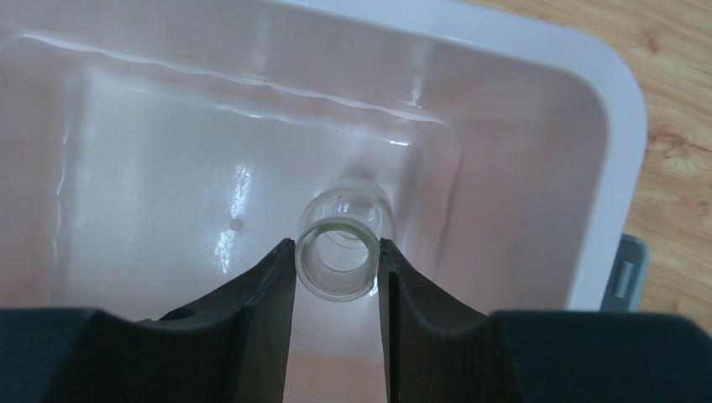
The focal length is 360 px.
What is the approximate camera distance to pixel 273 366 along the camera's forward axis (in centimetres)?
9.8

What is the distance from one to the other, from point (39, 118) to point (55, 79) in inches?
1.02

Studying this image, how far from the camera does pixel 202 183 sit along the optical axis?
9.44 inches

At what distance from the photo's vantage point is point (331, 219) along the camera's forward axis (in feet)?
0.47

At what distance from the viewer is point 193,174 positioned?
239 mm

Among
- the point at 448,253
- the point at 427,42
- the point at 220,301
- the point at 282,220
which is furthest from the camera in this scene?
the point at 282,220

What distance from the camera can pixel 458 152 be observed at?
8.01 inches

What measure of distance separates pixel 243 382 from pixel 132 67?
0.21m

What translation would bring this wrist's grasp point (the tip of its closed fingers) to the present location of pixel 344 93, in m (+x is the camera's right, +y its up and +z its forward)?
(0.002, 0.073, 0.034)

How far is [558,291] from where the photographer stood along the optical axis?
114 millimetres

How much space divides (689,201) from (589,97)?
0.787 feet

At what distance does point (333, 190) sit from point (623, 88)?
6.38 inches

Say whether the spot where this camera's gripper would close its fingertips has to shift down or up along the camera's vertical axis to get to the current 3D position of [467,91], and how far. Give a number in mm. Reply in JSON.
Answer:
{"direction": "up", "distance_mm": 61}

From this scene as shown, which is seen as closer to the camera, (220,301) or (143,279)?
(220,301)

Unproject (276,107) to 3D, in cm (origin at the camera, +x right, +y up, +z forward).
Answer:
(-4.9, 5.9, 23.1)

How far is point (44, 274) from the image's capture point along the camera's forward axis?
0.780 feet

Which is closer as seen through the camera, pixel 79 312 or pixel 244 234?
pixel 79 312

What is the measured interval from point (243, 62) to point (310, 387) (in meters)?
0.23

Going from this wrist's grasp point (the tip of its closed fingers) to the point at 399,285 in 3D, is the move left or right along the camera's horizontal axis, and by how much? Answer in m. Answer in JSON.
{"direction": "right", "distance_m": 0.018}

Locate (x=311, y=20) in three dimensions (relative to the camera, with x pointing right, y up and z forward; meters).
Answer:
(-0.012, 0.052, 0.105)

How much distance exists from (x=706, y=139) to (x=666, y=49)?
0.07 meters

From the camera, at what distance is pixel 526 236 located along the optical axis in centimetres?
13.4

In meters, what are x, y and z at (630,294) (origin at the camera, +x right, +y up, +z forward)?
(0.097, -0.033, 0.124)

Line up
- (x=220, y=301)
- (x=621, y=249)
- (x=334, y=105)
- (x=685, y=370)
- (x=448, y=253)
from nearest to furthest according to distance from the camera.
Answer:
1. (x=685, y=370)
2. (x=220, y=301)
3. (x=621, y=249)
4. (x=448, y=253)
5. (x=334, y=105)

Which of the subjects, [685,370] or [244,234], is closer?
[685,370]

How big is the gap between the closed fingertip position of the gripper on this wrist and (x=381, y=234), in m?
0.08

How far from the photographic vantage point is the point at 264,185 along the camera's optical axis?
0.24m
